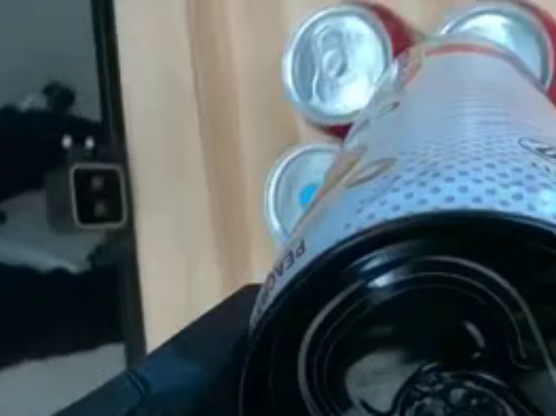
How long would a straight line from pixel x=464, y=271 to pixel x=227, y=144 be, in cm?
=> roughly 41.4 centimetres
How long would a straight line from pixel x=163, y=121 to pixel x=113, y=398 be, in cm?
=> roughly 44.8 centimetres
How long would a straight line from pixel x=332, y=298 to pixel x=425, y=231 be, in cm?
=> roughly 1.4 centimetres
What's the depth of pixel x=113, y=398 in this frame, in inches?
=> roughly 2.9 inches
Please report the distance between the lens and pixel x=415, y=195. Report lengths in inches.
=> roughly 3.1 inches
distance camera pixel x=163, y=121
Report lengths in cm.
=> roughly 51.1 centimetres
